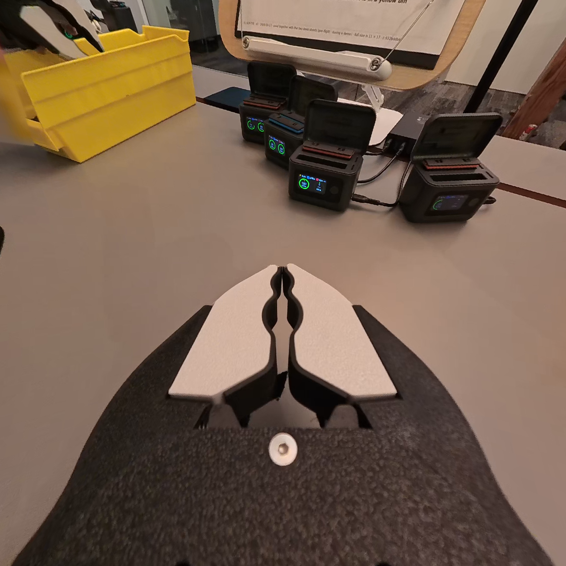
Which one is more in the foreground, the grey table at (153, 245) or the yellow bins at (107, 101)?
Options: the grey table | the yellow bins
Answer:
the grey table
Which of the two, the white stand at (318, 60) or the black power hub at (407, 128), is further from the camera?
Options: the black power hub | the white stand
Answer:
the black power hub
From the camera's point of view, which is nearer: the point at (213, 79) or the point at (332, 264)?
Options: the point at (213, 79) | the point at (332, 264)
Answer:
the point at (332, 264)
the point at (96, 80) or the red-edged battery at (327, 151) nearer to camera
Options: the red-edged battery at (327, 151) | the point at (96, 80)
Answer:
the red-edged battery at (327, 151)
